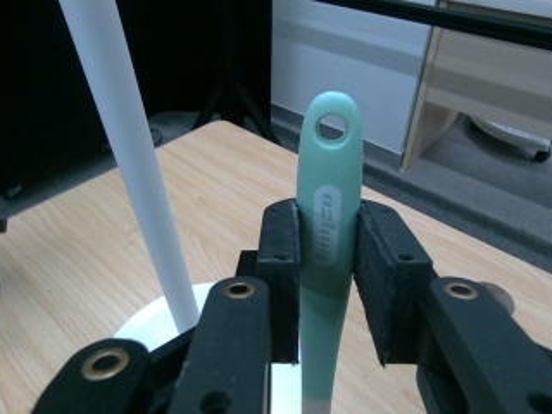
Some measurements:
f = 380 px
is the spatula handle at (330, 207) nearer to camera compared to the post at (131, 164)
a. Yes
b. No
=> a.
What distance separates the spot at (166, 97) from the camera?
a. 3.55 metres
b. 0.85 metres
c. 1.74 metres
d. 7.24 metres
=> c.
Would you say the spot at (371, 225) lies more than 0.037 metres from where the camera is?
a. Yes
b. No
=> a.
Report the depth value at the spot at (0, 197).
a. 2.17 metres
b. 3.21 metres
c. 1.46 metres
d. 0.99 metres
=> c.
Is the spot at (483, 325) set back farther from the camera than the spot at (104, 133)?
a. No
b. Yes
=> a.
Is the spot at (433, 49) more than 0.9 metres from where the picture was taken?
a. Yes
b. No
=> a.
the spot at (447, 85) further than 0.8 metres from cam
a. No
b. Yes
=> b.
